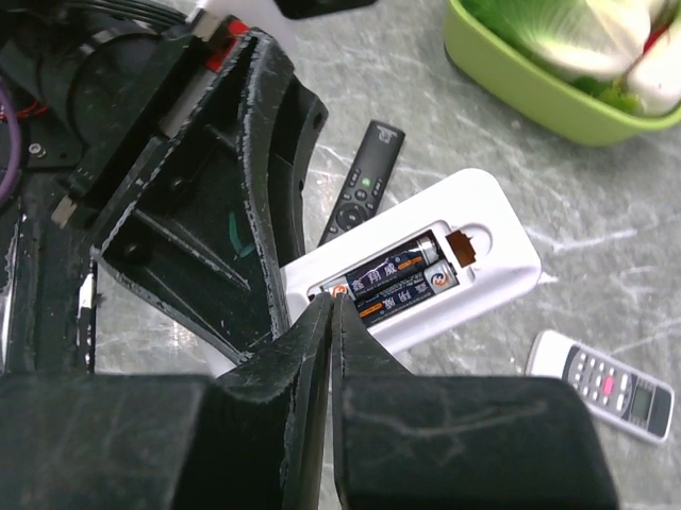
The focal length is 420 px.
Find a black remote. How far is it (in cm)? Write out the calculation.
Pixel: (363, 190)
Opposite edges: (344, 180), (382, 196)
Size in the image = sqrt((382 - 344)**2 + (196 - 180)**2) = 41 px
True size ~ 3.9 cm
Distance from the camera = focal length * true size / size in the image = 420 * 3.9 / 41 = 40.0 cm
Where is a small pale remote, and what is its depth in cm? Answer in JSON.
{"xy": [623, 395], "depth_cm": 37.0}
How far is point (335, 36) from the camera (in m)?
0.471
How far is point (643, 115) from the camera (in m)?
0.394
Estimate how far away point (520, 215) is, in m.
0.431
